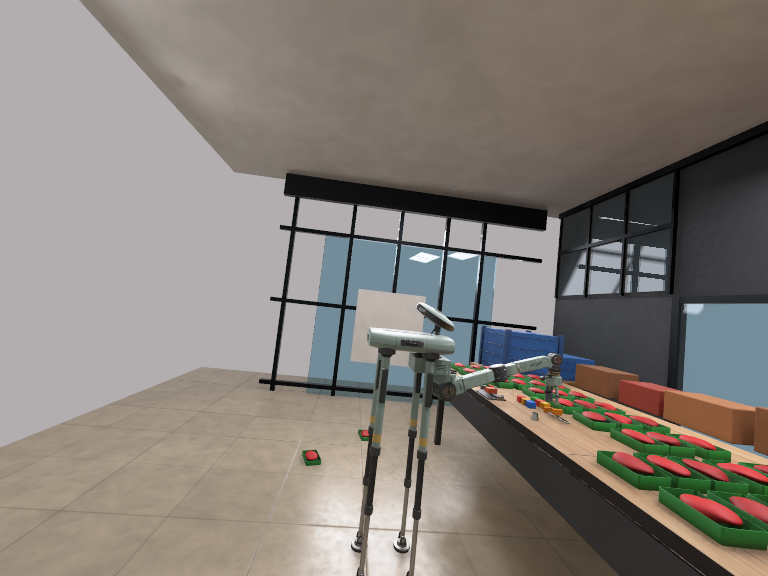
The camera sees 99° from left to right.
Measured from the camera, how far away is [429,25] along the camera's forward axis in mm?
2182

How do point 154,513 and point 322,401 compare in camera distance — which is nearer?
point 154,513

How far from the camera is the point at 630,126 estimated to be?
9.820 feet

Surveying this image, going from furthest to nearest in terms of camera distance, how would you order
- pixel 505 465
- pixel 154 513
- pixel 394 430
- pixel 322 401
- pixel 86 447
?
1. pixel 322 401
2. pixel 394 430
3. pixel 505 465
4. pixel 86 447
5. pixel 154 513

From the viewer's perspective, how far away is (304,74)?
9.166 feet

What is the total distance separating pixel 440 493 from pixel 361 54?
136.15 inches

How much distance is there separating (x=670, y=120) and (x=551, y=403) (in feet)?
8.858

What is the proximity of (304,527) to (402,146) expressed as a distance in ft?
12.103

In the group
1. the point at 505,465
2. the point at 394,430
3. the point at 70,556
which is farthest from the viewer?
the point at 394,430

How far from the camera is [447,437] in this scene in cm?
377.1

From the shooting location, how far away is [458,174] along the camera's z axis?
4409mm

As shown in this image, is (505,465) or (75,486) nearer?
(75,486)

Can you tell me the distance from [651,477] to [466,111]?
2.991 metres

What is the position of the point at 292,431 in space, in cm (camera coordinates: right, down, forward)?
(-96.4, 151.2, 344.3)

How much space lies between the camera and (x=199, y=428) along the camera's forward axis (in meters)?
3.258

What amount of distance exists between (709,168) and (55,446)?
6.337 meters

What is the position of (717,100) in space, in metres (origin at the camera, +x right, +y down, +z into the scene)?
(2.609, -1.467, 2.557)

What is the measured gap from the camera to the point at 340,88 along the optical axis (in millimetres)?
2923

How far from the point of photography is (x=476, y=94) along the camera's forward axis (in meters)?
2.800

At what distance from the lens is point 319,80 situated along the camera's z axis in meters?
2.848

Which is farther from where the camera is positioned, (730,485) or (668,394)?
(668,394)

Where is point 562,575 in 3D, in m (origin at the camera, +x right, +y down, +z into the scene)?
(1.015, 1.636, 1.859)

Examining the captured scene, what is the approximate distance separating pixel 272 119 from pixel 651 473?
4.094 meters
